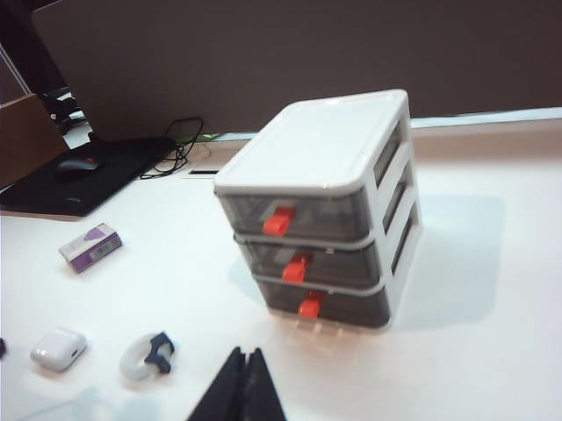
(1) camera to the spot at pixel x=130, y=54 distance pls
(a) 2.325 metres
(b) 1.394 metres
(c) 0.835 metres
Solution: c
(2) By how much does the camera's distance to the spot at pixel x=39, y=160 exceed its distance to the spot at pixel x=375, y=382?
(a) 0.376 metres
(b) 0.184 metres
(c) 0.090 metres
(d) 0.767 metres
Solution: d
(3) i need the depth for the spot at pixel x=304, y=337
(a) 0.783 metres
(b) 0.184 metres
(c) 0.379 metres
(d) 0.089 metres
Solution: c
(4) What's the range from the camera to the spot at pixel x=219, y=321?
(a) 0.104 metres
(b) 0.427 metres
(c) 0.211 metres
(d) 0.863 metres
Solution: b
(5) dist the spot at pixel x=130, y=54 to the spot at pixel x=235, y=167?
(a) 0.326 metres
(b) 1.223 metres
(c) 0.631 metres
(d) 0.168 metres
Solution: c
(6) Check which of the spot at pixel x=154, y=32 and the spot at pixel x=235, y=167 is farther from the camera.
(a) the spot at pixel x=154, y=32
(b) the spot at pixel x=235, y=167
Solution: a
